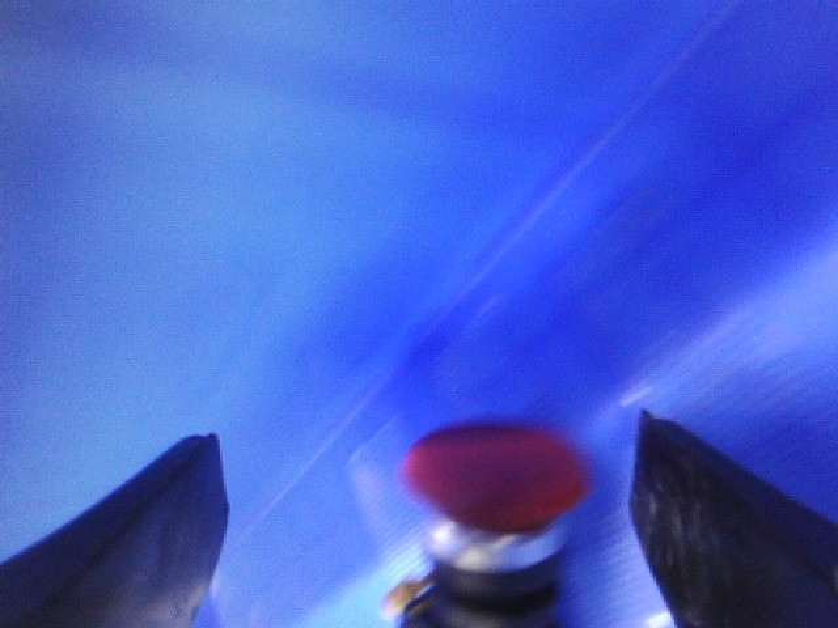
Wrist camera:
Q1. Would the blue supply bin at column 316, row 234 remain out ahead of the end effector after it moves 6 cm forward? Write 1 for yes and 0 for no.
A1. 0

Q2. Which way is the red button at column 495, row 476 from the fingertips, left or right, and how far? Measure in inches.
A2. Approximately 0.5 in right.

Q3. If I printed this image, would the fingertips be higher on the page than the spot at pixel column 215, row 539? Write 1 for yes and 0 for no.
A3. 1.

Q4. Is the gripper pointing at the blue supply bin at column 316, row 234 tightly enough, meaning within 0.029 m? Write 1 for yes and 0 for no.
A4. 0

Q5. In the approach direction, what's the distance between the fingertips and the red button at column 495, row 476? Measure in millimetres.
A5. About 11 mm along the axis.

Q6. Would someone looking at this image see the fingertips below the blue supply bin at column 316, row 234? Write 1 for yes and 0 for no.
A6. 1.

